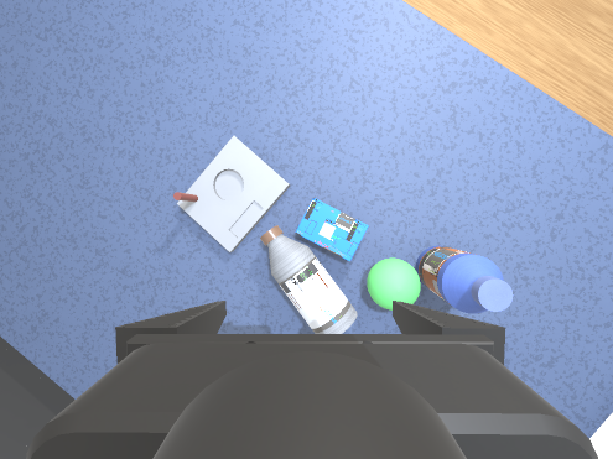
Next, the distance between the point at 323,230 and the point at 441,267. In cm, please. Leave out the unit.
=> 15.0
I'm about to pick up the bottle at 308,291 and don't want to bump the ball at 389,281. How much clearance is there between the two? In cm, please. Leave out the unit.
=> 2.8
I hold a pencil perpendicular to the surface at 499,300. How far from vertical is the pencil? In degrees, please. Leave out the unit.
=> 0
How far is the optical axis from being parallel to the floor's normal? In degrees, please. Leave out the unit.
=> 6
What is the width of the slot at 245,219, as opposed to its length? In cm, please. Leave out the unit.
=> 1.8
